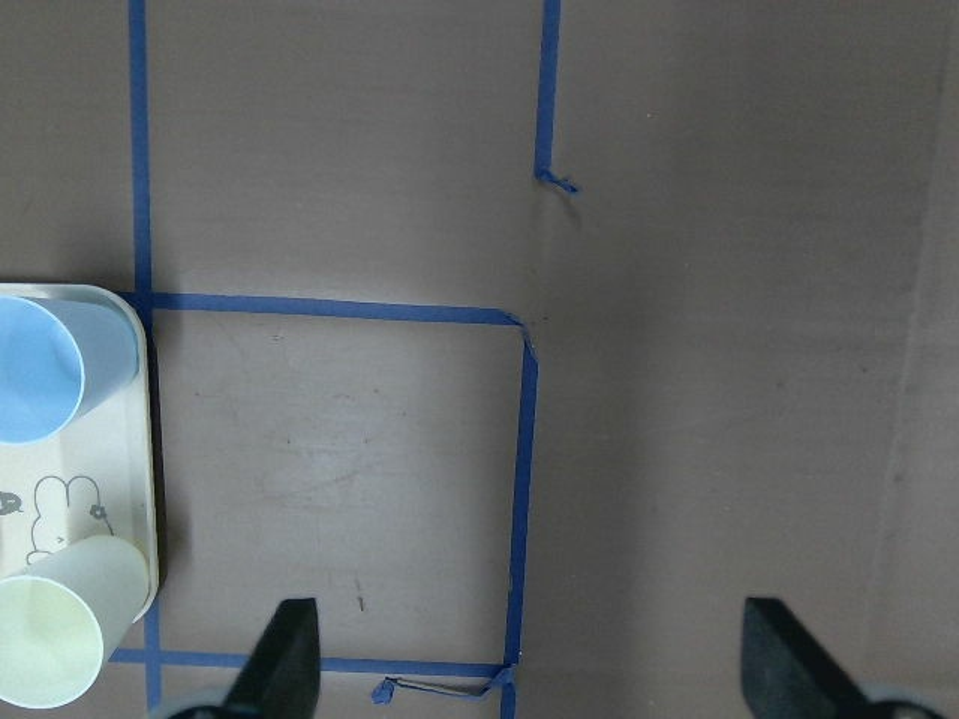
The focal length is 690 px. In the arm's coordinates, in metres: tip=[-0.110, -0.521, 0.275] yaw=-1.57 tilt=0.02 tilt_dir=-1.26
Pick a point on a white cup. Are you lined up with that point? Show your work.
White cup: pixel (45, 647)
Where the gripper would land: (496, 405)
Offset right in the image ≈ -0.277 m
Offset up in the image ≈ -0.136 m
Image right, in the arm's axes = (cos(yaw), sin(yaw)) = (cos(-1.57), sin(-1.57)) = (0.001, -1.000)
Image up, in the arm's axes = (-sin(yaw), cos(yaw)) = (1.000, 0.001)
Move = offset right × image right + offset up × image up = -0.277 × (0.001, -1.000) + (-0.136) × (1.000, 0.001) = (-0.136, 0.277) m
New position = tip + move = (-0.110, -0.521) + (-0.136, 0.277) = (-0.246, -0.244) m
Distance to move = √((-0.136)² + 0.277²) = 0.309 m
Lined up (within 0.02 m)? 0.309 ≥ 0.02, so no
